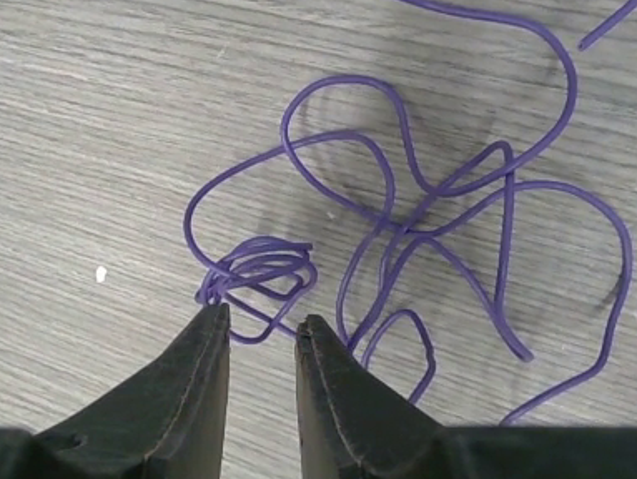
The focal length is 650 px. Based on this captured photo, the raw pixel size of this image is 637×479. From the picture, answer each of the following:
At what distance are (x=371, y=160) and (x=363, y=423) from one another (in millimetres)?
101

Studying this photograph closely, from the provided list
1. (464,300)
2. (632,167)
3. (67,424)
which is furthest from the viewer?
(464,300)

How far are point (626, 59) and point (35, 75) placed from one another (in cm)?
16.2

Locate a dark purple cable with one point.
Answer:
(444, 190)

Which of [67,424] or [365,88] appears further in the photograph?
[365,88]

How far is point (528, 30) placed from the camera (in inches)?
6.06

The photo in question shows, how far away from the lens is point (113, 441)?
2.85 inches

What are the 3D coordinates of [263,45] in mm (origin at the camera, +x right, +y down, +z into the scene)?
(-15, -51, 172)

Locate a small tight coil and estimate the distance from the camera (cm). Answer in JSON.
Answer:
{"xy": [266, 270], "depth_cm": 19.2}

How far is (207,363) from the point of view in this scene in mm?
107

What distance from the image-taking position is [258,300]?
19.5 centimetres

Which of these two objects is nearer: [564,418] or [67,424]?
[67,424]

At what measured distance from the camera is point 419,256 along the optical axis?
177mm

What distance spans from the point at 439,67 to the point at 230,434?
13.2 cm

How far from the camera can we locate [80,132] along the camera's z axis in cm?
19.6

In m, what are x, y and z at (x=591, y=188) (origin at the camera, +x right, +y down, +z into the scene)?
(0.065, -0.012, 0.160)

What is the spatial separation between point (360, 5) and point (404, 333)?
8.8 centimetres

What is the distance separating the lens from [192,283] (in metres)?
0.200

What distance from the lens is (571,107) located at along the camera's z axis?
0.146 metres
